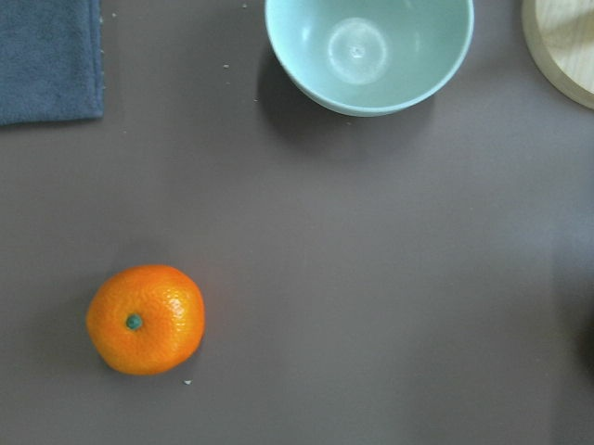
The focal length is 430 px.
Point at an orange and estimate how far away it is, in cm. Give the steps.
Location: (145, 315)
Edge pixels: (86, 319), (203, 319)
Span in the image = 203 - 86 = 117 px
Physical span ≈ 7.3 cm
Distance = focal length · physical span / span in the image = 430 · 7.3 / 117 = 26.8 cm
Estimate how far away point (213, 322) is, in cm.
31.7
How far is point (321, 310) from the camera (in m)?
0.319
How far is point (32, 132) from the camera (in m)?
0.326
